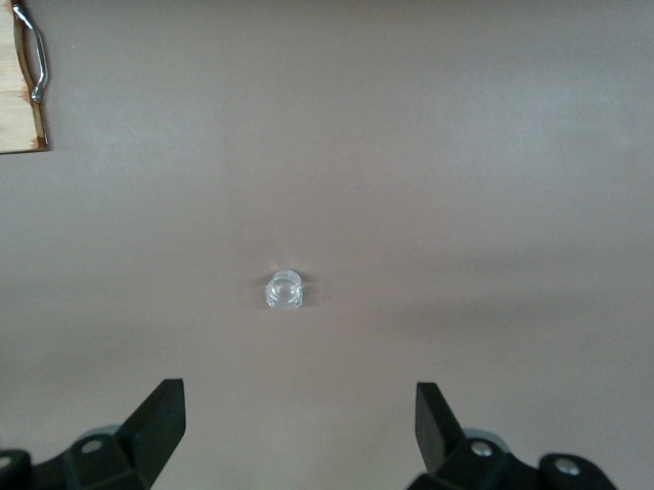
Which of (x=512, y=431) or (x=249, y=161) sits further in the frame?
(x=512, y=431)

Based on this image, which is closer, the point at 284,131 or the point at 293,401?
the point at 284,131

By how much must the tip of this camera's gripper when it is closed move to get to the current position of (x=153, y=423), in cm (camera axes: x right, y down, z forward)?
(-4.4, -0.4, -4.1)

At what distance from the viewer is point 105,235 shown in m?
0.557

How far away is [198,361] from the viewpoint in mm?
594

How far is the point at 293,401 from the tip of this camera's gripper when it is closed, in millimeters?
483

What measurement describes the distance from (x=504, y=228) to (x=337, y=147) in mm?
268

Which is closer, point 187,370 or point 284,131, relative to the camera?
point 284,131

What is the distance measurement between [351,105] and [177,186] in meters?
0.264

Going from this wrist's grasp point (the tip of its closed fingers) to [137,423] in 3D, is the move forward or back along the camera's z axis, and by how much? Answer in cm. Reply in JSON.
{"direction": "back", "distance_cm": 4.3}

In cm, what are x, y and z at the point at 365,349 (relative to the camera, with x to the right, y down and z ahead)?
(5.4, 15.6, 59.8)

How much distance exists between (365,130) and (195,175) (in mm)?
242

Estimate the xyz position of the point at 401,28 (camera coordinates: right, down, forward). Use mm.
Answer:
(95, -291, 522)

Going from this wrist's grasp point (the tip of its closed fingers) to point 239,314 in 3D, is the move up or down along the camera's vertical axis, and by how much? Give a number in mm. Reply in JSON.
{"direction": "down", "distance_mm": 41}

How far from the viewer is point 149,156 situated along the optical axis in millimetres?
540

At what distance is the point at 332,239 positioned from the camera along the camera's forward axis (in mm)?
568

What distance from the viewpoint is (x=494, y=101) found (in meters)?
0.542

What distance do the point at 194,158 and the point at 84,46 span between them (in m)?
0.199

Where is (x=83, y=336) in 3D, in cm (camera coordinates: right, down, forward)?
(-36.5, 13.3, 58.2)

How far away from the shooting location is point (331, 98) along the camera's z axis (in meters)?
0.534

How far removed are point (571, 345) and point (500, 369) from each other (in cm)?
11.6

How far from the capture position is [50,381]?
1.942 feet

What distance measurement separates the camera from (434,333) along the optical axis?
1.958ft

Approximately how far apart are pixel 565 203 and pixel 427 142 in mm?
223

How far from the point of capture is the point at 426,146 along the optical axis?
0.549 m
